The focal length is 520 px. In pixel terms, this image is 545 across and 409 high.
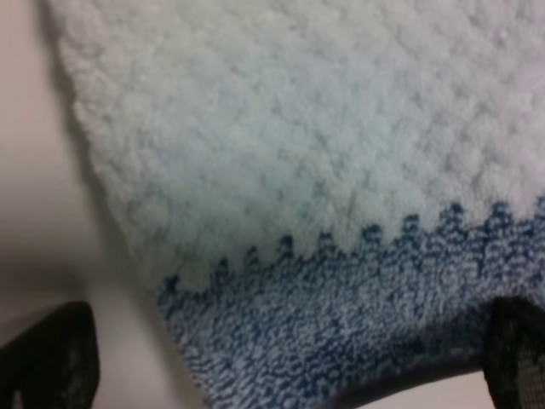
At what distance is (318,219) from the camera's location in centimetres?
9.9

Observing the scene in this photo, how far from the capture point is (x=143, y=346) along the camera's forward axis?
124 millimetres

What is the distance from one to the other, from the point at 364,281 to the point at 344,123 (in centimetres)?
3.3

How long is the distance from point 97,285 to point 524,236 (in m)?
0.09

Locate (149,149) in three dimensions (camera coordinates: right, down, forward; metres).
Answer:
(-0.021, -0.009, 0.088)

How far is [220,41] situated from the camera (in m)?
0.08

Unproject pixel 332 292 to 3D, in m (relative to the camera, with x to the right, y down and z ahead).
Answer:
(0.012, 0.018, 0.107)

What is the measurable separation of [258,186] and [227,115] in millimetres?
14

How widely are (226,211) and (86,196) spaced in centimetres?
3.0

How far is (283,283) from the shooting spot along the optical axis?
4.13 inches

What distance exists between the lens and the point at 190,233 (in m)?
0.10

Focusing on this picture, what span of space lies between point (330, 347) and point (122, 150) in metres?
0.06

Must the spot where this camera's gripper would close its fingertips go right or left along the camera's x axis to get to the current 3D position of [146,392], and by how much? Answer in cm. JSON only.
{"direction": "left", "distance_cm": 3.4}

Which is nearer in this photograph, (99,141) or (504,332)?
(99,141)

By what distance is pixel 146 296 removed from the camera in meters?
0.12

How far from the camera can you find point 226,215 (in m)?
0.10

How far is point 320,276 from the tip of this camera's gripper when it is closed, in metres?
0.02

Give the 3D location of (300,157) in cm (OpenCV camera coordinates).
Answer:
(0.5, -0.9, 9.4)

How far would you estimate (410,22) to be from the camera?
90 millimetres

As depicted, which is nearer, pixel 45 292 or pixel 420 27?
pixel 420 27

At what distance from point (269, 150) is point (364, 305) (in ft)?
0.13

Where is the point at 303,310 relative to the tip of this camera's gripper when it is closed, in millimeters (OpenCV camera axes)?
(4, -8, -11)

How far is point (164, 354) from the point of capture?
127mm
